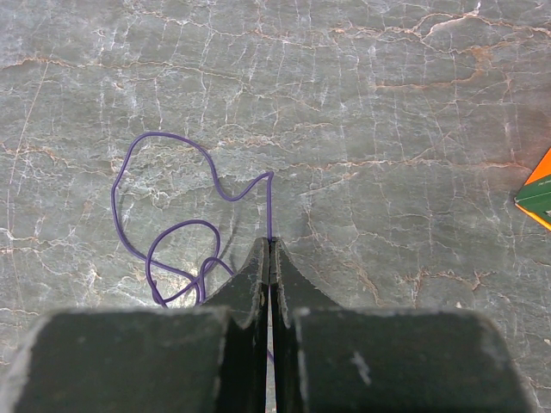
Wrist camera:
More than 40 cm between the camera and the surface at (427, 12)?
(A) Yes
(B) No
B

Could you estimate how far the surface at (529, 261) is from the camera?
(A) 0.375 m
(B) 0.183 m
B

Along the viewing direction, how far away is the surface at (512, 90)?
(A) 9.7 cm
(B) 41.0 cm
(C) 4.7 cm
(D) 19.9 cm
D

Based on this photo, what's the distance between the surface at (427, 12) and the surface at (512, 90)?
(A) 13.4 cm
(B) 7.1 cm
B

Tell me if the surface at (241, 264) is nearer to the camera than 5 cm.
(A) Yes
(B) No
B

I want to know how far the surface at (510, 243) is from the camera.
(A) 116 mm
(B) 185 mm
B

